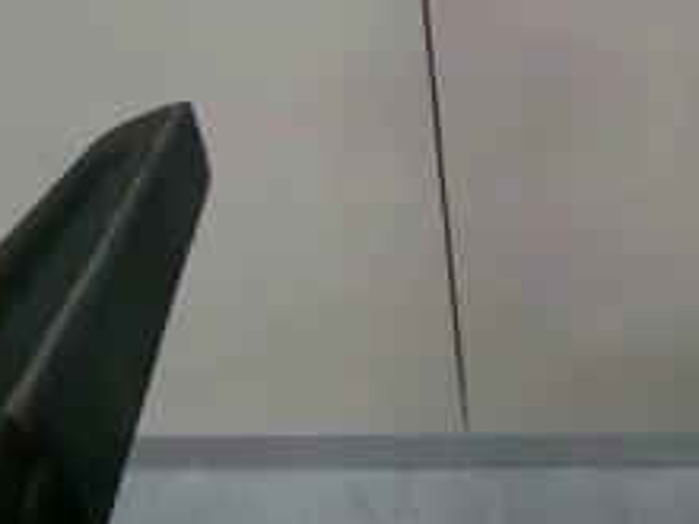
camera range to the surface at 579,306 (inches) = 26.4
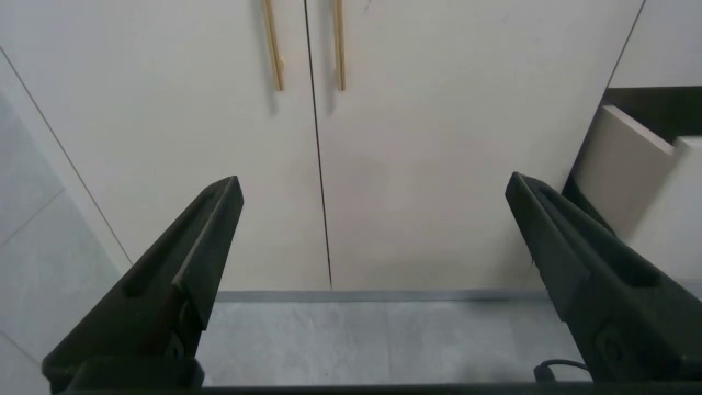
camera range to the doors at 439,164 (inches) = 22.3
